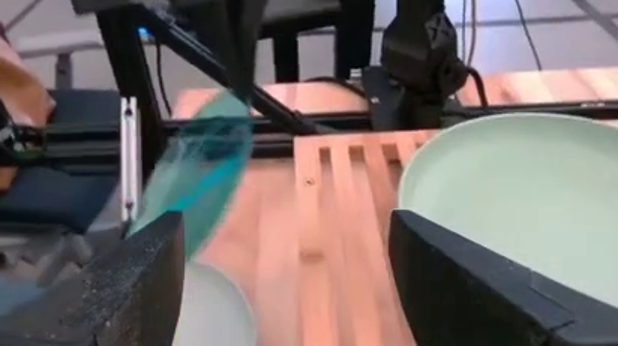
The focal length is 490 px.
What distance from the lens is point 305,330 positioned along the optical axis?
11.36 inches

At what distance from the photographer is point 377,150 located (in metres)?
0.406

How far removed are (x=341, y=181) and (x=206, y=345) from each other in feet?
0.684

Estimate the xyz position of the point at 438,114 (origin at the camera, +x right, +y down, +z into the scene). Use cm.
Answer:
(16.4, -7.6, 64.7)

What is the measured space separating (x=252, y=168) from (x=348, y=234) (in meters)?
0.325

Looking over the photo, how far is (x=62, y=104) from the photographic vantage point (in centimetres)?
124.9

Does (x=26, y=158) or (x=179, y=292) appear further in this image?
(x=26, y=158)

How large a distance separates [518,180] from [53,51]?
1286 mm

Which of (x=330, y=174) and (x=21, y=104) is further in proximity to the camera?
(x=21, y=104)

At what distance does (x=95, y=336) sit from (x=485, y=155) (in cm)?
34.2

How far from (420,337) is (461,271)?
0.073 ft

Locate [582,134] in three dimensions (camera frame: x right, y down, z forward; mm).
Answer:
(185, -27, 356)

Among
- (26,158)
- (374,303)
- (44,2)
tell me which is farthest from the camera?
(44,2)

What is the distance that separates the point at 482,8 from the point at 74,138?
268.1 centimetres

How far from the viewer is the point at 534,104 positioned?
28.54 inches

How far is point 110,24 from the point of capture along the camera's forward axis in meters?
0.517

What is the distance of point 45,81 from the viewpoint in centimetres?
136.2

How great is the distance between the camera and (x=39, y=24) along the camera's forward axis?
2.788 meters

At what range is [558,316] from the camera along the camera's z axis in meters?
0.067

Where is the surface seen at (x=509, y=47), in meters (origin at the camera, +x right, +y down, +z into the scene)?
(0.976, -0.625, 2.499)

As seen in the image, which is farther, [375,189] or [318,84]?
[318,84]

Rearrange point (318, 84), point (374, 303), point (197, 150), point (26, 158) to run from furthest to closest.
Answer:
point (318, 84) > point (26, 158) > point (197, 150) > point (374, 303)

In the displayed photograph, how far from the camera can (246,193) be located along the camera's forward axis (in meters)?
0.611
